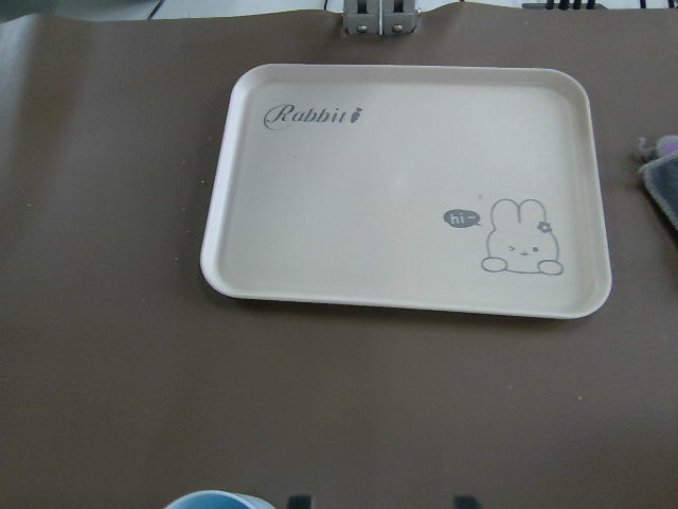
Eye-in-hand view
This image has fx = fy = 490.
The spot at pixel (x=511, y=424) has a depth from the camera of 13 inches.
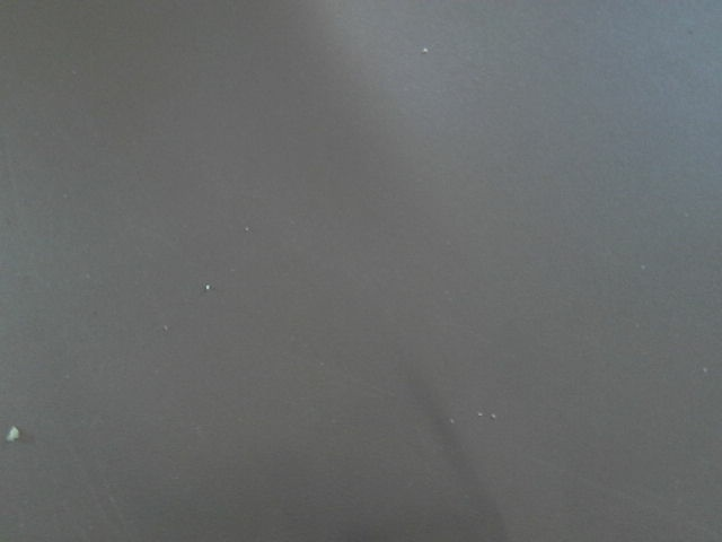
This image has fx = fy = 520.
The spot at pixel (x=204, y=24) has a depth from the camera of 8 inches.
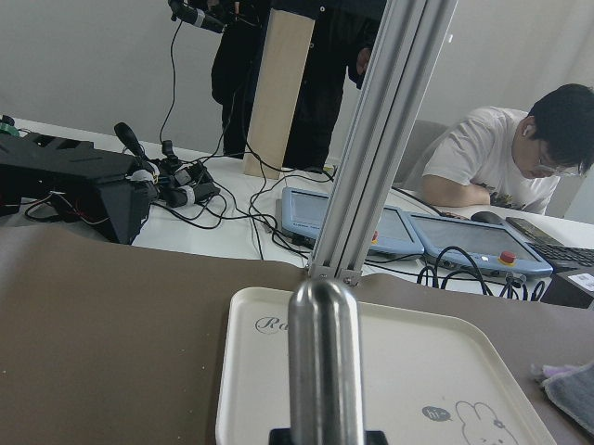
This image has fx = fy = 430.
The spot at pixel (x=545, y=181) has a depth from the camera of 55 inches.
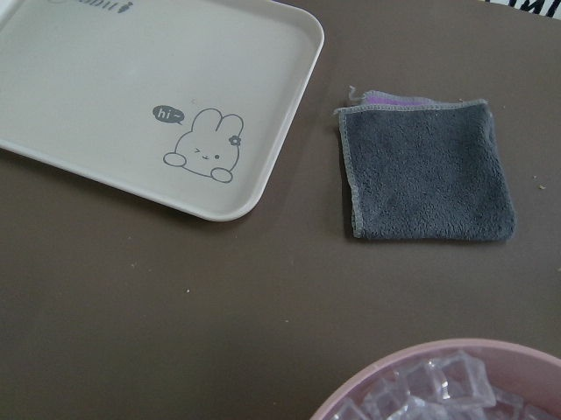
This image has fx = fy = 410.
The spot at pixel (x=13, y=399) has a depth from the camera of 11 inches.
